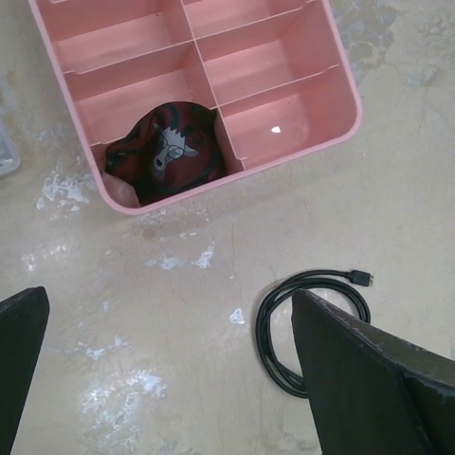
1. Lateral shift needed to align the end effector with the pink tray at pixel 240,56, in inches?
2.4 inches to the right.
2. Camera-to-pink tray at pixel 240,56 range, in inches?
16.4 inches.
